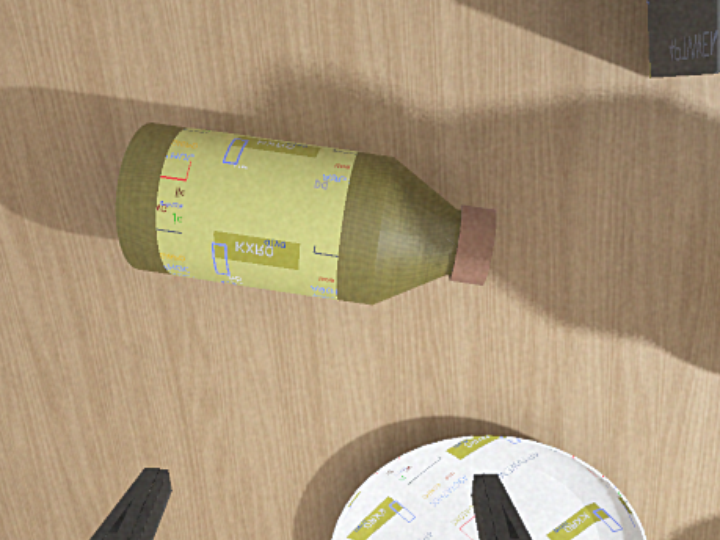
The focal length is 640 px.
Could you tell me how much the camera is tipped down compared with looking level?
74°.
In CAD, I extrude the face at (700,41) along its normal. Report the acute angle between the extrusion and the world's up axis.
90°.
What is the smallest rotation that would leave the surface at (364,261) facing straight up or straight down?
10°.
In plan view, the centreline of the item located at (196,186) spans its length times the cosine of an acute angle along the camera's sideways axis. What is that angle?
7°.
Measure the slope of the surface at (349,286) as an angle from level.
37°.
